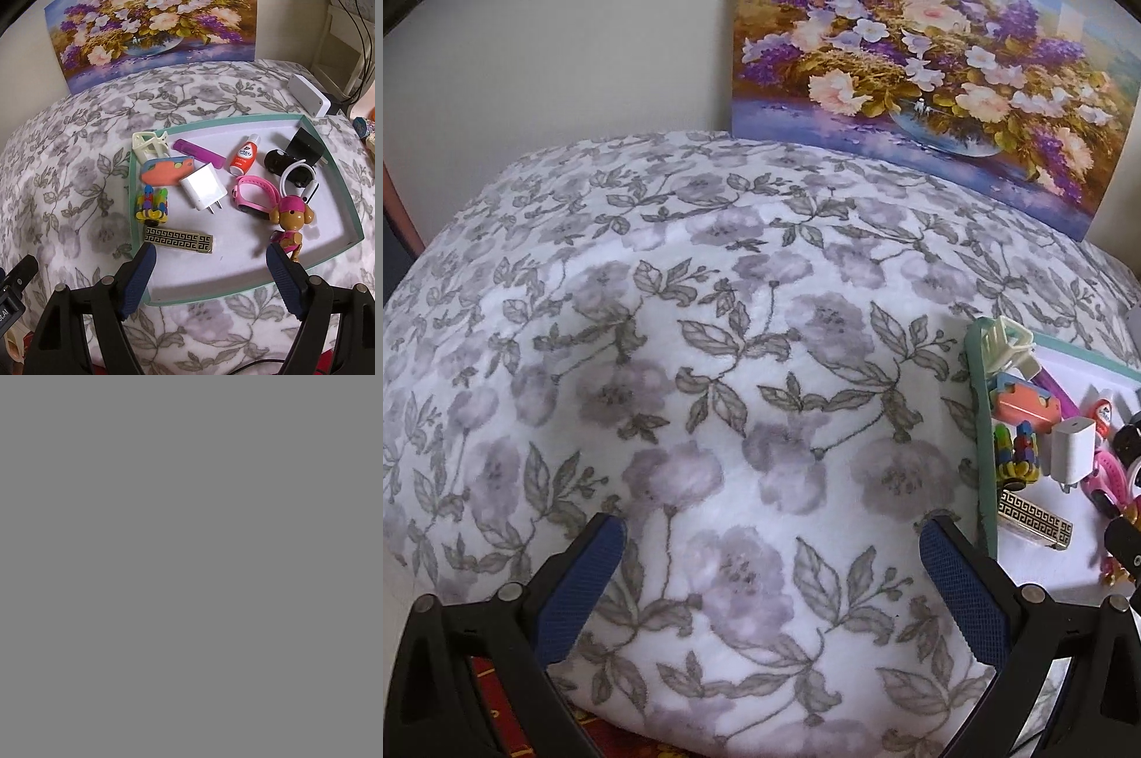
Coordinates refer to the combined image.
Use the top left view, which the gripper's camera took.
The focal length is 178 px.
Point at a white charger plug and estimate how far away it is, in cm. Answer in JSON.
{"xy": [203, 188], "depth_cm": 19.7}
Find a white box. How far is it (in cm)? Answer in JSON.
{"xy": [309, 95], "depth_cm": 28.1}
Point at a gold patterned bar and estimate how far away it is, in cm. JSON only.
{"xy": [179, 240], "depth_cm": 19.4}
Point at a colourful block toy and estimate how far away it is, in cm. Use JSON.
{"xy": [152, 208], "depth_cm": 19.3}
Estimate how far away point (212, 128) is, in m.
0.262
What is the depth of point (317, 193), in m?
0.229
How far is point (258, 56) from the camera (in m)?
0.418
